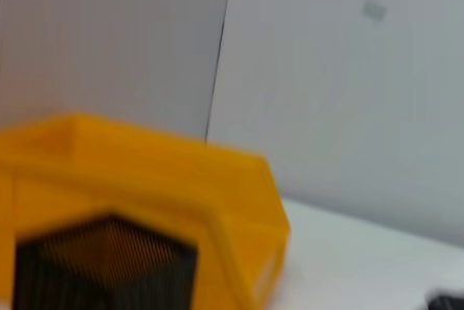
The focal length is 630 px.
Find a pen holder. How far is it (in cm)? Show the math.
Position in the image: (102, 306)
Edge pixels: (14, 299), (190, 308)
Apparent size = √((190 - 14)² + (308 - 299)²) = 176 px
Actual size ≈ 9.5 cm
Depth = focal length · actual size / apparent size = 630 · 9.5 / 176 = 34.0 cm
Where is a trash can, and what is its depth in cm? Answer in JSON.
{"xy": [143, 190], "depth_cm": 42.9}
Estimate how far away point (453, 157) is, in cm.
81.7
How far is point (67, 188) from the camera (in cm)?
44.6
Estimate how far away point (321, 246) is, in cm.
70.7
